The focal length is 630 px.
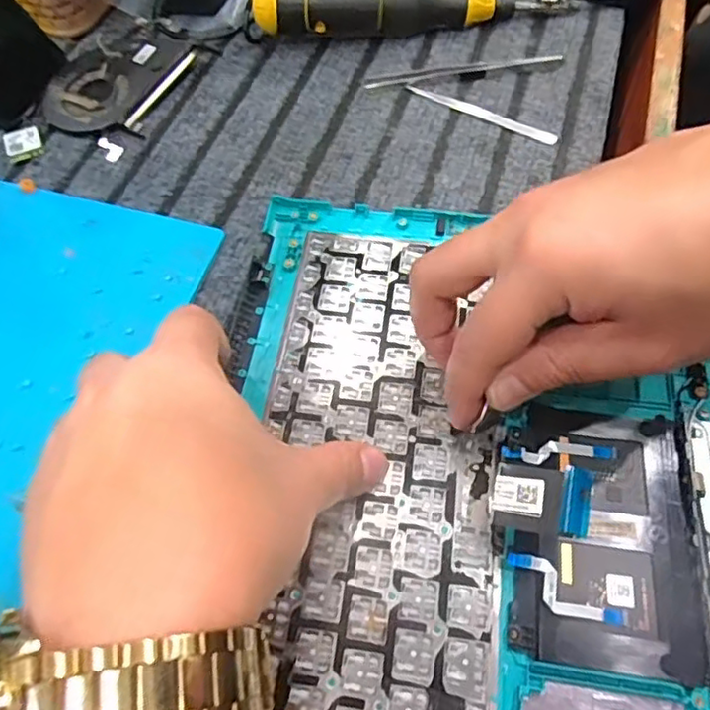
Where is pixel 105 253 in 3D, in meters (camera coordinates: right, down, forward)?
(-0.137, -0.056, 0.345)

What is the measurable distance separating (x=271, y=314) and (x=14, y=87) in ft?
2.13

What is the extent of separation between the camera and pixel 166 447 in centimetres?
18.0

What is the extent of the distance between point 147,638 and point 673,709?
0.20 meters

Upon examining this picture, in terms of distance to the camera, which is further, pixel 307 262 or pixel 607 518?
pixel 307 262

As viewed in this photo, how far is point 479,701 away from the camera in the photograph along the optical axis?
234 millimetres

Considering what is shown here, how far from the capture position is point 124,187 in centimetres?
37.4

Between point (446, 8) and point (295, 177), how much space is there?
170 mm

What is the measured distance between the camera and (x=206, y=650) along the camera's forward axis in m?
0.15

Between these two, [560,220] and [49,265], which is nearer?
[560,220]

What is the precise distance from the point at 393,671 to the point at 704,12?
114.9cm

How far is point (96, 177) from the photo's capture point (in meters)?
0.38

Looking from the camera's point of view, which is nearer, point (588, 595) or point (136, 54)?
point (588, 595)

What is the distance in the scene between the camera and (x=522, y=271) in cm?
21.8

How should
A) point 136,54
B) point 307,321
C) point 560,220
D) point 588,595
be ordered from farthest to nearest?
point 136,54 > point 307,321 > point 588,595 > point 560,220

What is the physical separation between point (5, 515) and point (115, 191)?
0.637 ft

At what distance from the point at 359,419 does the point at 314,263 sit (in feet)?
0.31

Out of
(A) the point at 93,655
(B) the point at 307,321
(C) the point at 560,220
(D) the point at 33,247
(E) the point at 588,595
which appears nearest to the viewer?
(A) the point at 93,655

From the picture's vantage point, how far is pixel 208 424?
19.0cm

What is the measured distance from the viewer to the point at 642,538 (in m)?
0.26

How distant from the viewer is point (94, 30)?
44.8cm

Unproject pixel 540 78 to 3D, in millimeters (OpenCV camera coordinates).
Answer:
(123, -183, 406)

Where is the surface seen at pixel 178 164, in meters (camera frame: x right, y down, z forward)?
(-0.108, -0.117, 0.381)
